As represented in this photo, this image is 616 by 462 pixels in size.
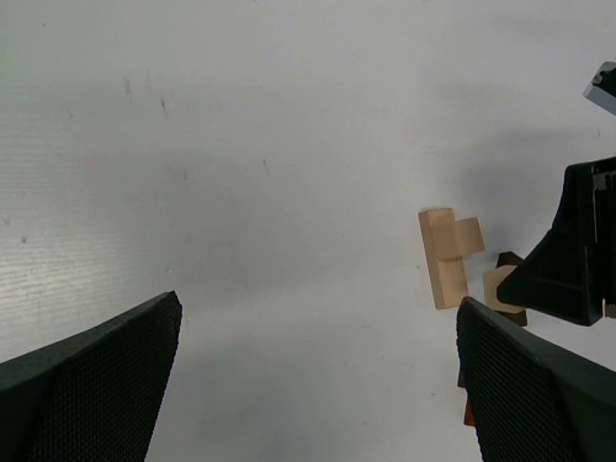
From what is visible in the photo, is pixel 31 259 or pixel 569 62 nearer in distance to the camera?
pixel 31 259

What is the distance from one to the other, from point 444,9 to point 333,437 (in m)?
0.436

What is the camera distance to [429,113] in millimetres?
470

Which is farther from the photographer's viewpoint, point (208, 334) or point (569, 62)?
point (569, 62)

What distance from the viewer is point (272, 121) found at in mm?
401

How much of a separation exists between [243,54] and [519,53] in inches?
13.02

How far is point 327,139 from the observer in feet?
1.372

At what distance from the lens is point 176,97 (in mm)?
373

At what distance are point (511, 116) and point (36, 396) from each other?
1.750ft

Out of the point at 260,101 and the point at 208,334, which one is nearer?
the point at 208,334

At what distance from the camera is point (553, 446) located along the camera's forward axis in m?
0.078

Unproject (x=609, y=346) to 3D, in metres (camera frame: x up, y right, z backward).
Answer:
(-0.130, 0.338, -0.515)

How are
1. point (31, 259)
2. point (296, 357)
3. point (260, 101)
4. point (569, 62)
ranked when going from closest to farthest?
point (31, 259) → point (296, 357) → point (260, 101) → point (569, 62)

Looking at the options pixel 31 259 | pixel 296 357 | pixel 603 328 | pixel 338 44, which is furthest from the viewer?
pixel 603 328

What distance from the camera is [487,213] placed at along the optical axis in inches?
18.77

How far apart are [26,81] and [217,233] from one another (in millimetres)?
161

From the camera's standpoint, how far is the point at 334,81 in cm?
43.2

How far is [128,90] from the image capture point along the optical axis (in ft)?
1.179

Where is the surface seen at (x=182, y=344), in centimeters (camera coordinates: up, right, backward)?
(-8.0, -8.8, -34.1)

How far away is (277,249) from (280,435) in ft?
0.460

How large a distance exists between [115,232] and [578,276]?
1.014ft

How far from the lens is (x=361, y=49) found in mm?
451

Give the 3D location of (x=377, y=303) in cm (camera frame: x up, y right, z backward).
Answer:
(-6.2, 6.0, -40.9)
